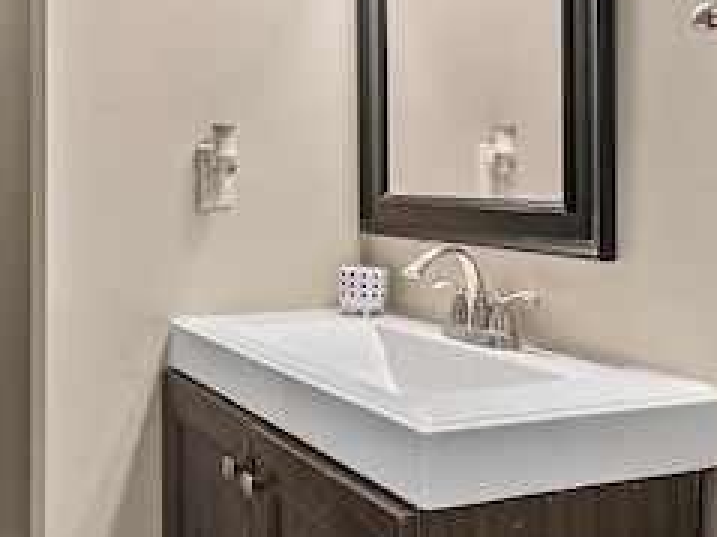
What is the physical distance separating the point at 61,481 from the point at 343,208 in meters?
0.82

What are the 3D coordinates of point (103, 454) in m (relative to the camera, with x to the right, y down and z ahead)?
(-0.51, 0.37, 1.65)

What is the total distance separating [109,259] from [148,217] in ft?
0.38

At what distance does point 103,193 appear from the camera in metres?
1.61

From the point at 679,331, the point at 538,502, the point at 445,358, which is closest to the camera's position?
the point at 538,502

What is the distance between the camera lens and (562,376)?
52.9 inches

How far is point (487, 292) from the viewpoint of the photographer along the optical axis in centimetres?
158

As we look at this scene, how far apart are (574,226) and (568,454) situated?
44 cm

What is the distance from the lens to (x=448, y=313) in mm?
1725

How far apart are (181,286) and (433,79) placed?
25.3 inches

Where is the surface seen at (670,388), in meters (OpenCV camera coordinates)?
(0.39, 0.15, 1.26)

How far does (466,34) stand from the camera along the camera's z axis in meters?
1.63

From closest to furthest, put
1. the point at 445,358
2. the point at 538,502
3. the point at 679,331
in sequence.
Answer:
the point at 538,502, the point at 679,331, the point at 445,358

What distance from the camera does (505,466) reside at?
42.4 inches

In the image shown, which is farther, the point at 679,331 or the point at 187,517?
the point at 187,517

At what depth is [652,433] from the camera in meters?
1.20

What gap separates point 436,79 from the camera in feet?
5.60

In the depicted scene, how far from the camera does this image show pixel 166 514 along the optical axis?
5.53 ft

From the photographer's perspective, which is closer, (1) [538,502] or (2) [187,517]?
(1) [538,502]

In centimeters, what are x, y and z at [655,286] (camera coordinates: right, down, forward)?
(41, 2, 136)

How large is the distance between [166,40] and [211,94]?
145 millimetres

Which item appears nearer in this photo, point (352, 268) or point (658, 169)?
point (658, 169)

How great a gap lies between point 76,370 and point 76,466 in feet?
0.62
